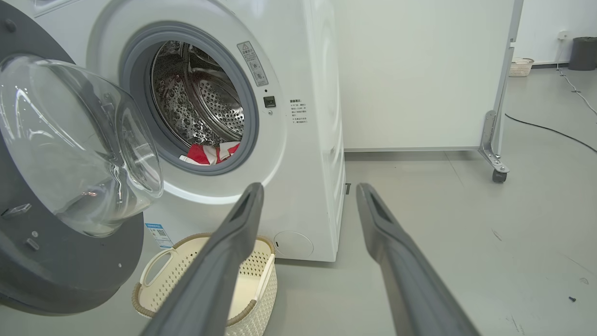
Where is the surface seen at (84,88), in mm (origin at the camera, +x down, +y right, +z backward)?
(-117, -314, -352)

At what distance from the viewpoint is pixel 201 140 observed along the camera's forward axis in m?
0.657

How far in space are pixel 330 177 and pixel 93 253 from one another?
0.451 m

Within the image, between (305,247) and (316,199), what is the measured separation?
17.6 centimetres

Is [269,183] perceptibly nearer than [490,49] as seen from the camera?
Yes

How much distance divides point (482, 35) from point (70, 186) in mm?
1169

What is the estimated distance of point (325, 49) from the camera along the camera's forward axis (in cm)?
55.7

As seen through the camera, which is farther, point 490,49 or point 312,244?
point 490,49

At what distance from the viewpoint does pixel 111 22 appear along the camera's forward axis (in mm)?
492

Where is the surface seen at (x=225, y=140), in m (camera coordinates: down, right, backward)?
(-0.073, -0.195, -0.644)

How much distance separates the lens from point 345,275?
0.646 meters

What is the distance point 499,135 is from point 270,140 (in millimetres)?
1021

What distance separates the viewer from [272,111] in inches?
19.45

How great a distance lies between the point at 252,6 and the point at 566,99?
2.297 m

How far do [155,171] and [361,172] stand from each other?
91.1 centimetres

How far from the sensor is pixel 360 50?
3.088 feet

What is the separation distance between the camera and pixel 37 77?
0.301 meters

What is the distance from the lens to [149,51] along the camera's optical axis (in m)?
0.524

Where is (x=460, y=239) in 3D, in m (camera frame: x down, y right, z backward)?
(0.216, 0.493, -0.703)

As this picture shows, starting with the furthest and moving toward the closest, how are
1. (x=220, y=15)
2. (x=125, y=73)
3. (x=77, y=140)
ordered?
1. (x=125, y=73)
2. (x=220, y=15)
3. (x=77, y=140)

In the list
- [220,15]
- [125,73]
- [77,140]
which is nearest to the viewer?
[77,140]

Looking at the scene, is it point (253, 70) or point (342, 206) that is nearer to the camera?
point (253, 70)

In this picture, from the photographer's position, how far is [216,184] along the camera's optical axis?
62.0 cm
